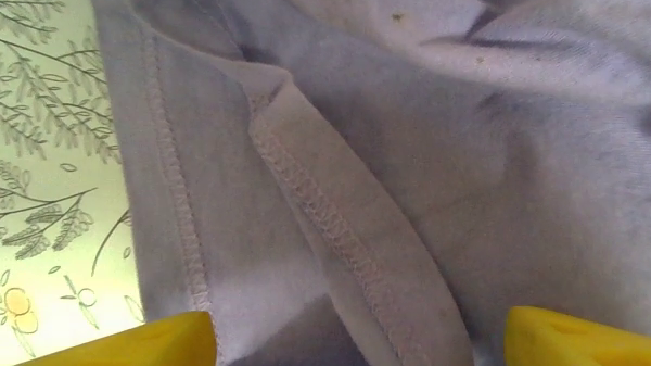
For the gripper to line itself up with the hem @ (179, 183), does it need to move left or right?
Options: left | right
left
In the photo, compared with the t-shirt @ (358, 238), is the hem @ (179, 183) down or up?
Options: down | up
up
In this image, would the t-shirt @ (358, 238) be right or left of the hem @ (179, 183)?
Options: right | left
right
